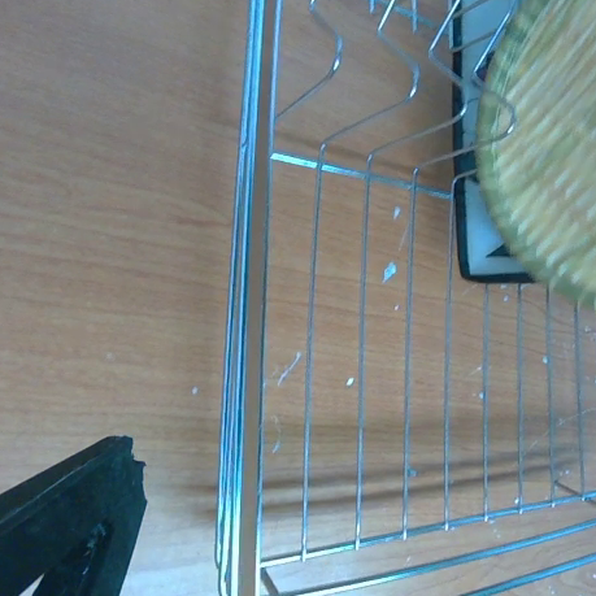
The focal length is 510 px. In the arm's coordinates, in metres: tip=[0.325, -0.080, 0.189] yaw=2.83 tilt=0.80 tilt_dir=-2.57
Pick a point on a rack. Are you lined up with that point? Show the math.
Rack: pixel (416, 410)
Where the gripper would land if lowered straight down: (178, 407)
Error right in the image ≈ 0.141 m
Error up in the image ≈ -0.008 m
Image right, in the arm's axes = (cos(yaw), sin(yaw)) = (cos(2.83), sin(2.83)) = (-0.952, 0.307)
Image up, in the arm's axes = (-sin(yaw), cos(yaw)) = (-0.307, -0.952)
Move = error right × image right + error up × image up = 0.141 × (-0.952, 0.307) + (-0.008) × (-0.307, -0.952) = (-0.132, 0.051) m
New position = tip + move = (0.325, -0.080) + (-0.132, 0.051) = (0.193, -0.029) m
Distance to move = √((-0.132)² + 0.051²) = 0.142 m
Lined up (within 0.02 m)? 0.142 ≥ 0.02, so no
